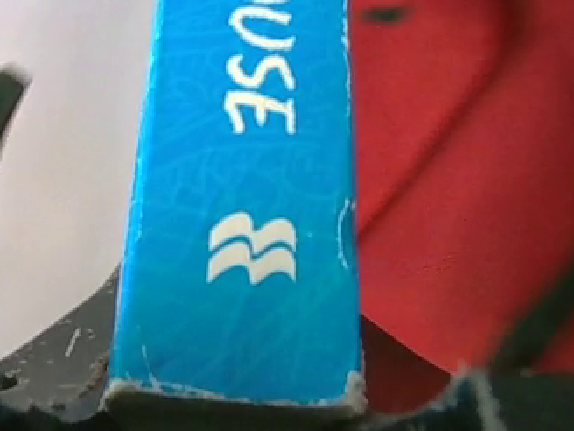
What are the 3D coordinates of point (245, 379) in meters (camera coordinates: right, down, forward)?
(-0.004, 0.014, 0.061)

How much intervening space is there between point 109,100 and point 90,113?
3.0 centimetres

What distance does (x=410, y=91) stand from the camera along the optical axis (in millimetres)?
360

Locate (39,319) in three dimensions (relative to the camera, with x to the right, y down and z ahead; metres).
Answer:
(-0.293, 0.123, 0.796)

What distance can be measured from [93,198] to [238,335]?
2.642ft

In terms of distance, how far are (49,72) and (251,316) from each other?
2.679 feet

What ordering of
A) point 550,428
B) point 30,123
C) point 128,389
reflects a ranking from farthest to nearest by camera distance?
point 30,123 → point 128,389 → point 550,428

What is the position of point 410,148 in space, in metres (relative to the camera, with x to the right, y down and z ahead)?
(0.064, -0.036, 0.367)

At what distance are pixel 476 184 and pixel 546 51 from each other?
0.219 feet

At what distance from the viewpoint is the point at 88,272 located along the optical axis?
32.54 inches

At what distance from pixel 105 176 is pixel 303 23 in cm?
79.8

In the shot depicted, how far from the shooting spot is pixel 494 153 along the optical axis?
0.32m

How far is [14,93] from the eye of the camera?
34.5 centimetres

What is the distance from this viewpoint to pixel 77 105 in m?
0.82

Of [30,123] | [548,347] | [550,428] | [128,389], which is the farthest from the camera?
[30,123]

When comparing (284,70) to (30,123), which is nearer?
(284,70)

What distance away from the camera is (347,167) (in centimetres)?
7.1

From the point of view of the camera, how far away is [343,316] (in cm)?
6.5

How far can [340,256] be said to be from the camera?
0.219 ft

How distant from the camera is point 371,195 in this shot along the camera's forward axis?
39.2 centimetres

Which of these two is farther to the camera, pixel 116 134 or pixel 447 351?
pixel 116 134

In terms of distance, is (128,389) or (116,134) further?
(116,134)

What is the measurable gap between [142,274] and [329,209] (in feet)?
0.06
